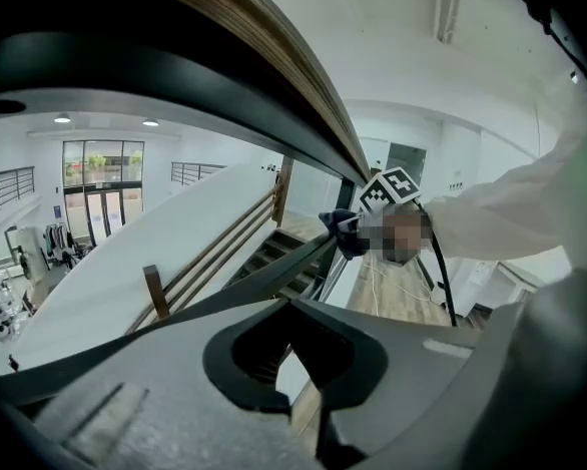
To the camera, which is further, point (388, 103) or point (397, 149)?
point (397, 149)

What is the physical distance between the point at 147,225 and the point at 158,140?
6.03 metres

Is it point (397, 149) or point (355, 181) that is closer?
point (355, 181)

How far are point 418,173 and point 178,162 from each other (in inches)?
293.99

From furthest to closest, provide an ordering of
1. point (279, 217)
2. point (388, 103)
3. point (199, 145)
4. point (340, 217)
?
point (199, 145), point (279, 217), point (388, 103), point (340, 217)

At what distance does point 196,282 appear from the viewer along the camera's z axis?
1.57 metres

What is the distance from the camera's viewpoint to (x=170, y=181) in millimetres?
5033

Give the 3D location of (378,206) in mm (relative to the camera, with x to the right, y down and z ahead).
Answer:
(147, -47, 242)

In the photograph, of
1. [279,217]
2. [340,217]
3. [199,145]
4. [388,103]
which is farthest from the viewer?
[199,145]

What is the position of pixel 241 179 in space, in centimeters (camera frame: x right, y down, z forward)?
(-63.2, -67.7, 172.4)

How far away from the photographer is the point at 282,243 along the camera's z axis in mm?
2377

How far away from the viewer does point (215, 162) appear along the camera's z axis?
3.38 m

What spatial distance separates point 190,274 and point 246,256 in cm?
83.8

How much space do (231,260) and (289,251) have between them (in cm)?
83.0

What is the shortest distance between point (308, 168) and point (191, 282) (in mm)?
3729

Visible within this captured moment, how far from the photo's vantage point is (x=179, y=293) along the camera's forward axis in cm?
139.7

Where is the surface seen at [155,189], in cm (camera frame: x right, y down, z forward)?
(-558.3, -178.0, 464.1)

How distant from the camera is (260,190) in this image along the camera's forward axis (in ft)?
6.71

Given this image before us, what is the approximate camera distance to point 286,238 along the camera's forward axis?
2.33 meters

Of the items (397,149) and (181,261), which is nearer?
(181,261)

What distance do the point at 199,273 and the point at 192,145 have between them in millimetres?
4609

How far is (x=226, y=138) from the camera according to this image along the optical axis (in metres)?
3.00

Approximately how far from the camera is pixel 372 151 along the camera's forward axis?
3049 millimetres
